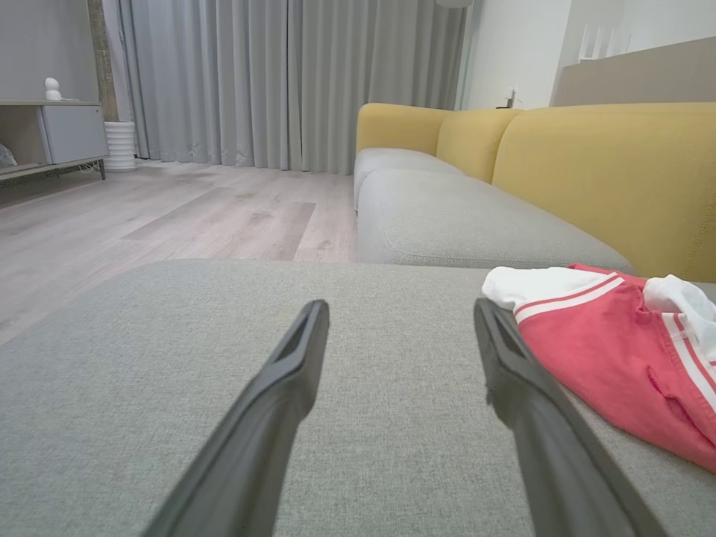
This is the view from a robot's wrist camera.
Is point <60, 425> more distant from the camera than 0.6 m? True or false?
false
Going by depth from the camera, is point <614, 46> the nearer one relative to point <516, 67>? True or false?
true
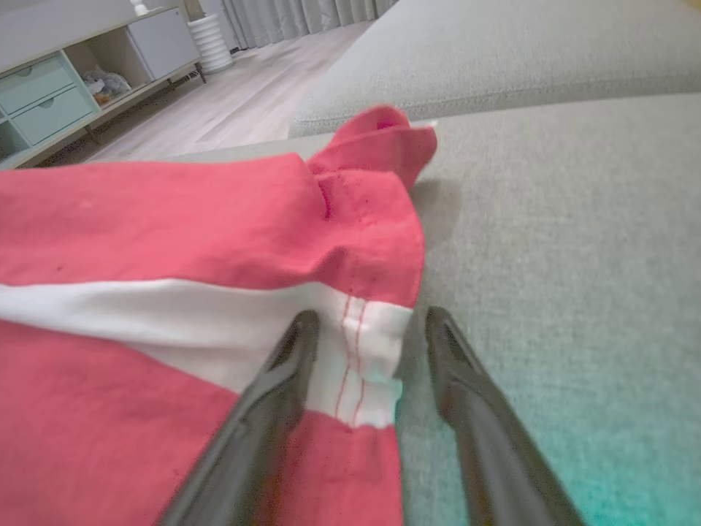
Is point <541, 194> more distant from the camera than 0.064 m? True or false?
true
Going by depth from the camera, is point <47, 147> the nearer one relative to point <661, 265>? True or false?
false
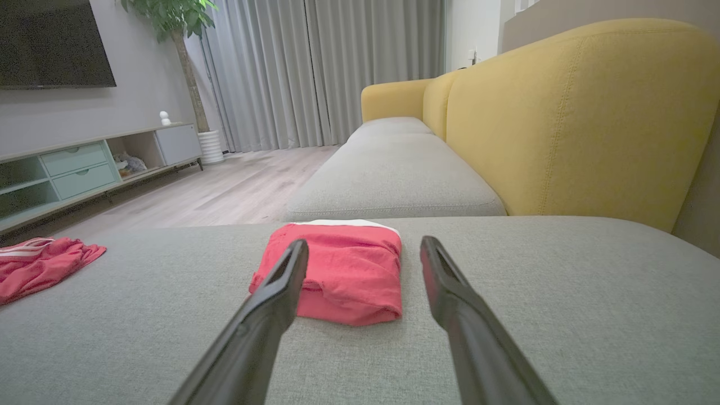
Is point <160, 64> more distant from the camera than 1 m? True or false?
true
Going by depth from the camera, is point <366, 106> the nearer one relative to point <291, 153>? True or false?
true
